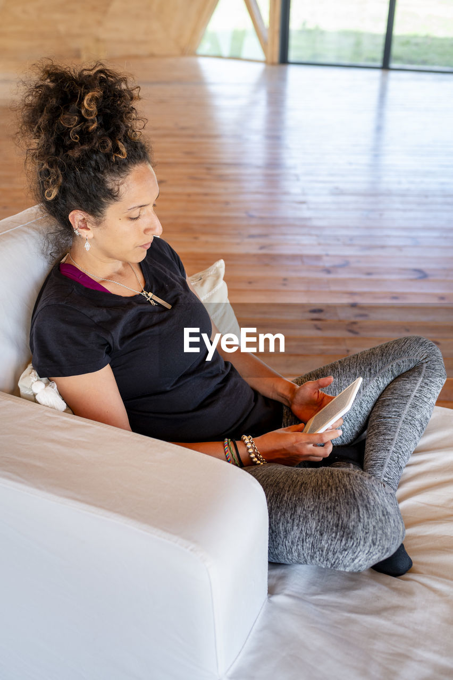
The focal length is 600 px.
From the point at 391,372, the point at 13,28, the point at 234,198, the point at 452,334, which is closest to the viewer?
the point at 391,372

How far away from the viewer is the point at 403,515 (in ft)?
4.16

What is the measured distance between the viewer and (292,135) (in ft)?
16.8

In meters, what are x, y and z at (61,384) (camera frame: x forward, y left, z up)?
(1.11, 0.30, -0.08)

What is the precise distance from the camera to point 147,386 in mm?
1246

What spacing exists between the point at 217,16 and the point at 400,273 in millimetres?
6811

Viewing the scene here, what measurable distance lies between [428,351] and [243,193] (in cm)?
273

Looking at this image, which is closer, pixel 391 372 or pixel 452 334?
pixel 391 372

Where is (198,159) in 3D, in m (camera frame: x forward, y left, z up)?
(4.52, 0.21, 1.35)

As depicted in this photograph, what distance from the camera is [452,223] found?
136 inches

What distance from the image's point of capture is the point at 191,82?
7156 mm

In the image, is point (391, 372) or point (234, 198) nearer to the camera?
point (391, 372)

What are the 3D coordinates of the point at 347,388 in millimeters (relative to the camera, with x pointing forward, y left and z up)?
(1207, -243, -96)

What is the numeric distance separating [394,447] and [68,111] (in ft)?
3.02

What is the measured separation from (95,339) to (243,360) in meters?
0.55

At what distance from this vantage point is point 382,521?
3.30 feet

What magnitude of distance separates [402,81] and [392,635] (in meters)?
7.05

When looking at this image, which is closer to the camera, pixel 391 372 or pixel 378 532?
pixel 378 532

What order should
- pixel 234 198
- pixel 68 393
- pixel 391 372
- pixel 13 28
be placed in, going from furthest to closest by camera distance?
pixel 13 28, pixel 234 198, pixel 391 372, pixel 68 393

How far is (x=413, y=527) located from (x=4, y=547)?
30.9 inches

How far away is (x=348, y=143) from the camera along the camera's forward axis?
4883 mm

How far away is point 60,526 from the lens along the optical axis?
85cm

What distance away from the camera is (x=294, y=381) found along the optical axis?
158cm
